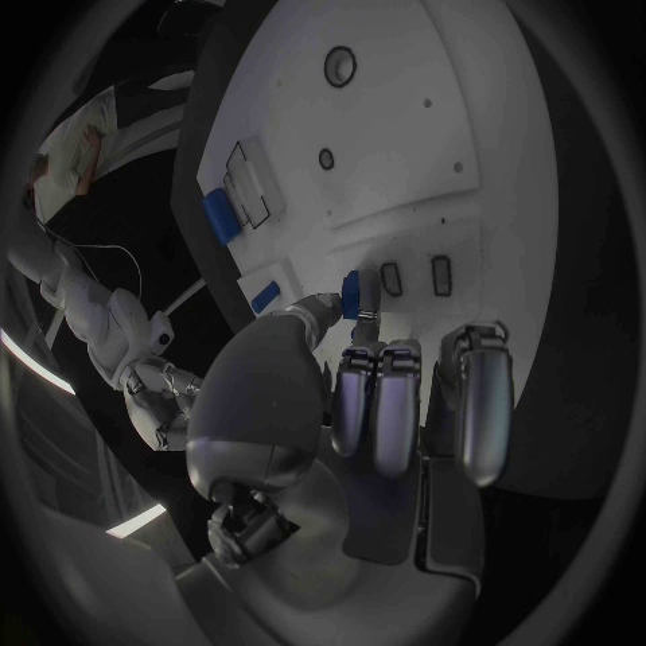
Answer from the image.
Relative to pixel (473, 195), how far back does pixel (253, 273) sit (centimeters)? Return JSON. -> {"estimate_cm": 17.2}
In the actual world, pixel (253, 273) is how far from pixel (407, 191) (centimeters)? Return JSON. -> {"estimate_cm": 21.6}
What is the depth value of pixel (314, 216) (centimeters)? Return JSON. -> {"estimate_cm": 14.8}
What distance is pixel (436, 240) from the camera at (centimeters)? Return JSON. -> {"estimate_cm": 9.2}
